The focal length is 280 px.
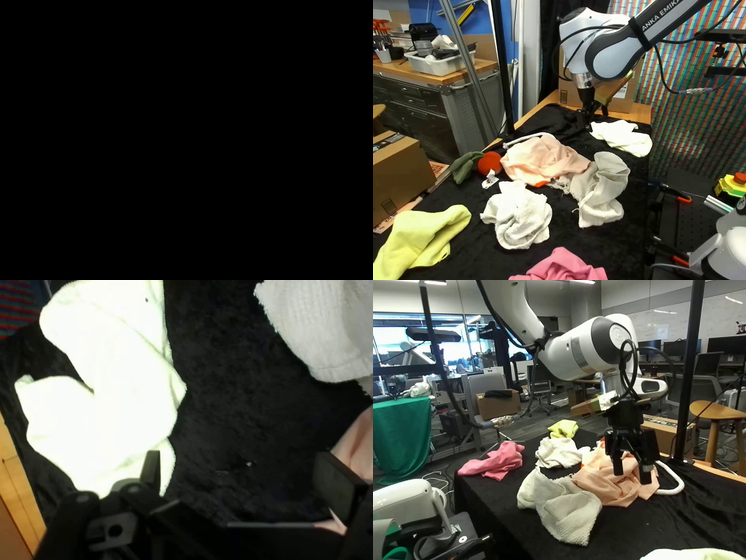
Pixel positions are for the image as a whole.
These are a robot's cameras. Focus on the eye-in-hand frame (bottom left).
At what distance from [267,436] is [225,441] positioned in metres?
0.043

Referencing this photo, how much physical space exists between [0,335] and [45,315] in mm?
857

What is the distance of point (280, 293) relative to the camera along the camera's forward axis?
8.51 inches

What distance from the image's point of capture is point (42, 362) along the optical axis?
354mm

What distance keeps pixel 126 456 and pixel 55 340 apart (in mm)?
155

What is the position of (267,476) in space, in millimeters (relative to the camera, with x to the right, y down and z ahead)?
(82, 57, 288)

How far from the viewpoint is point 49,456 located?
1.210ft

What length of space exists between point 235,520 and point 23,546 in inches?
13.13

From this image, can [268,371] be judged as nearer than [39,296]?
Yes

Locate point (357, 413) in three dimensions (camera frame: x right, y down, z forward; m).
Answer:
(0.149, -0.006, 0.249)

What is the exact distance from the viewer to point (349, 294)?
194 mm

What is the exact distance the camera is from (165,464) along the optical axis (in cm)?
31.5

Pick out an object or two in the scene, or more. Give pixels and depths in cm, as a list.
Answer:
- grey-white towel (346, 330): 19.4 cm
- pale cloth (108, 401): 26.8 cm

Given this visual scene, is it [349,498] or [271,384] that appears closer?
[349,498]

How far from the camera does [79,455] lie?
35.5 cm

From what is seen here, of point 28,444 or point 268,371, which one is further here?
point 28,444

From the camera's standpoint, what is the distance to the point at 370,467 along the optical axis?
22.8 cm

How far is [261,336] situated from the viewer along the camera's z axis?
26.5 centimetres
